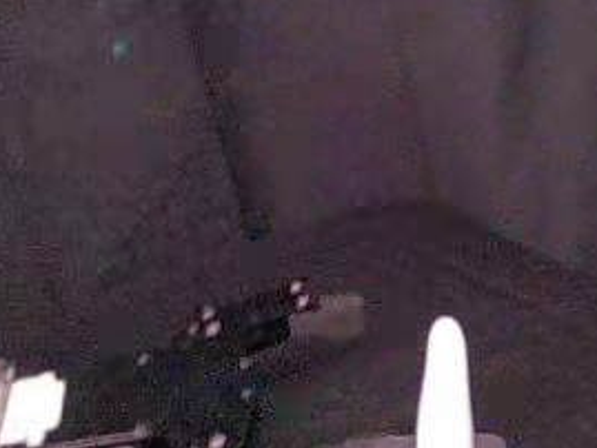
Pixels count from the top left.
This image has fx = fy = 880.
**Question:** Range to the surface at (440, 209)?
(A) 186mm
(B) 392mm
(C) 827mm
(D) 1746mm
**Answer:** (C) 827mm

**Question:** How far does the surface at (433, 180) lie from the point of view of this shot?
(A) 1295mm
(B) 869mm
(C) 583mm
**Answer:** (B) 869mm

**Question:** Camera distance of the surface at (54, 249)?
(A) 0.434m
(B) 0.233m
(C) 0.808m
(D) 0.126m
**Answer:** (C) 0.808m

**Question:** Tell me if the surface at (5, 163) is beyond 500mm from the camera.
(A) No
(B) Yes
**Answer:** (B) Yes

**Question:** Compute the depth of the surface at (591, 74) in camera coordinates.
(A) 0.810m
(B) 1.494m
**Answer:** (A) 0.810m

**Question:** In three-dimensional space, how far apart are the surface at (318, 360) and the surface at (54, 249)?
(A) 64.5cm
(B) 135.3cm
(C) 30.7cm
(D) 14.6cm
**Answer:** (C) 30.7cm

